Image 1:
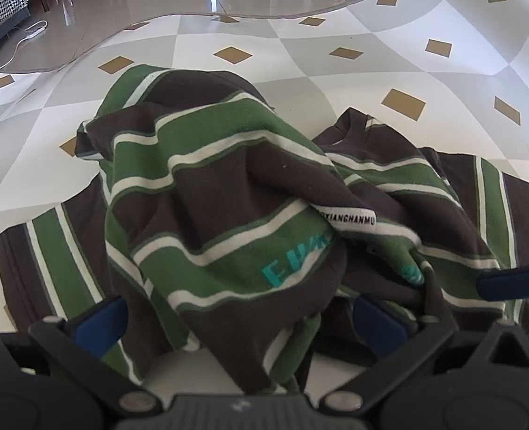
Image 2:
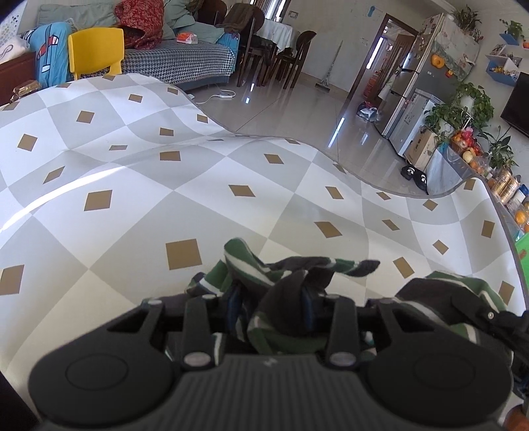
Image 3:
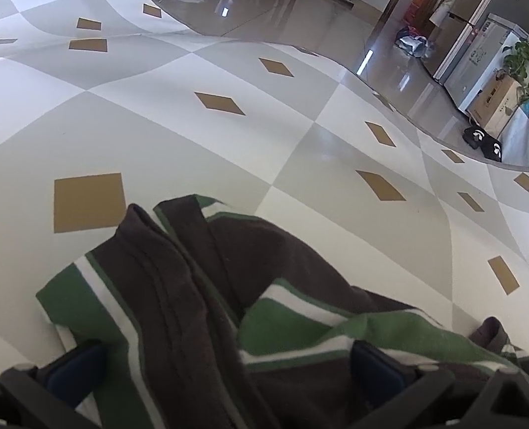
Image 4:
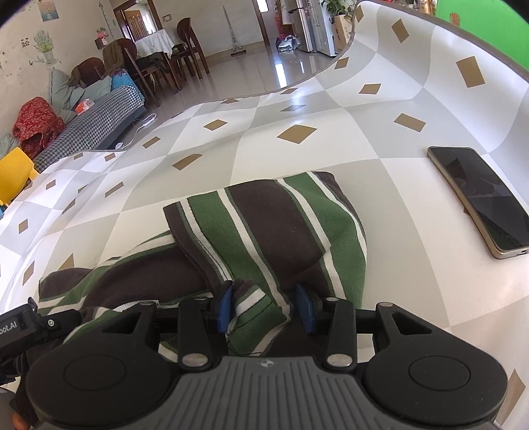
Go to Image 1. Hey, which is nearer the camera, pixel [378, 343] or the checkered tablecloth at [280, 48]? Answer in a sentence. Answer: That would be pixel [378, 343].
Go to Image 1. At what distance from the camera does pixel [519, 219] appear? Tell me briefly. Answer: Roughly 24.6 cm.
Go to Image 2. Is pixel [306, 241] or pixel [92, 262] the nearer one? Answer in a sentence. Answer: Pixel [92, 262] is in front.
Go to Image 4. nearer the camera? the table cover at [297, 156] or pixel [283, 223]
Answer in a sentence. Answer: I'd say pixel [283, 223].
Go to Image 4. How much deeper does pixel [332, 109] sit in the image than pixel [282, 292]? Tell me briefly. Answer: About 24.8 cm further away.
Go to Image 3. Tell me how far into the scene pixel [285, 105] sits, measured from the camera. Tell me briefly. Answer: Close to 42.4 cm.
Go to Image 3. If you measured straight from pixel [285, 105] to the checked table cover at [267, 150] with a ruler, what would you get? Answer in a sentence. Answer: They're about 14.3 cm apart.
